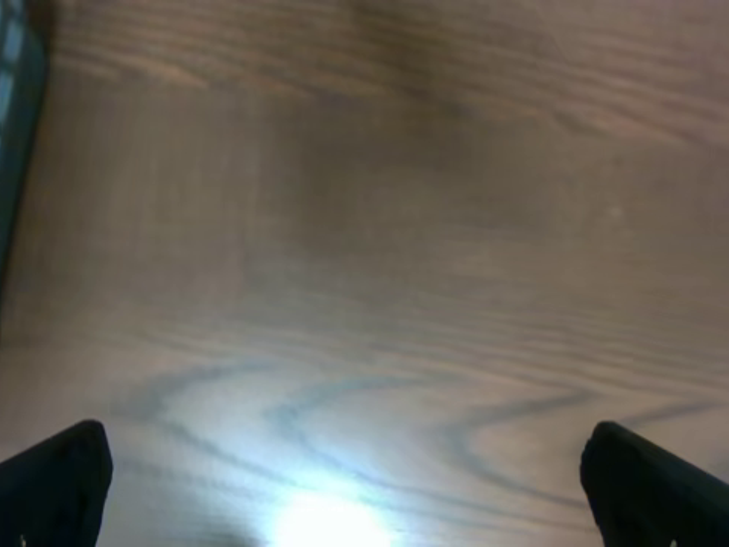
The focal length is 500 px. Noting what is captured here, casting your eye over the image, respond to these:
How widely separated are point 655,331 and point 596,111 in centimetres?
16.0

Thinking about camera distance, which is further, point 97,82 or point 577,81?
point 577,81

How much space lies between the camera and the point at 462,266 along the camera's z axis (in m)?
0.34

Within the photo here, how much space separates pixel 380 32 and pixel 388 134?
73 millimetres

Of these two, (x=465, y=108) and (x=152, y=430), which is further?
(x=465, y=108)

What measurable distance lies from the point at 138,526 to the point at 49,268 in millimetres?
180

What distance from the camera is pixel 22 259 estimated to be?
12.51 inches

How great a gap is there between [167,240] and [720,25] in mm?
423

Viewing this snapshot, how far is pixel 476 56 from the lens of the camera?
0.35 metres

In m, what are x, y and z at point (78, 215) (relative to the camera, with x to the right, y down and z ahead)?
(-0.192, -0.039, 0.322)

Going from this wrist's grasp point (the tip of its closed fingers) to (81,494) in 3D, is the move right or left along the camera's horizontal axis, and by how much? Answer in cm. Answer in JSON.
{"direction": "left", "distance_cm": 4.5}

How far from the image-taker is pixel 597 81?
356 mm

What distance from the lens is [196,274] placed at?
326mm

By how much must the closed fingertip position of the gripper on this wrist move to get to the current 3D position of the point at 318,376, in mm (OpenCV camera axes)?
(-26, 34, 232)

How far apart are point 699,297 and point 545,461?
0.16m

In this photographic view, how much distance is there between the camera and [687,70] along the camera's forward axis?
36.1cm

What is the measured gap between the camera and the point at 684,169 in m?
0.36

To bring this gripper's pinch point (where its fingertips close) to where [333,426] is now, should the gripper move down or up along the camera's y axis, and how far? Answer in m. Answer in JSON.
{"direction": "down", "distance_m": 0.067}

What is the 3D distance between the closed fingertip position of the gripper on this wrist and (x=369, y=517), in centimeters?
26.2

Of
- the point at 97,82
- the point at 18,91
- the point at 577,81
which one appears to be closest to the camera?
the point at 18,91

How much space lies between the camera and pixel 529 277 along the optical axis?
1.124 ft

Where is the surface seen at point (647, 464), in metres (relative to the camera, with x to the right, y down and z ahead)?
(0.044, 0.030, 0.078)

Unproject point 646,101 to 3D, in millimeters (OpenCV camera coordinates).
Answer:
(201, -123, 357)

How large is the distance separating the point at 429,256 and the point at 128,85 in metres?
0.24

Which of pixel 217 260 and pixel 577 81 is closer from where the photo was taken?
pixel 217 260

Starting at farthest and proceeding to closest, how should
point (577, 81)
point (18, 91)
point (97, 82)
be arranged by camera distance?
point (577, 81)
point (97, 82)
point (18, 91)

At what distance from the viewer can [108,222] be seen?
32.3 centimetres
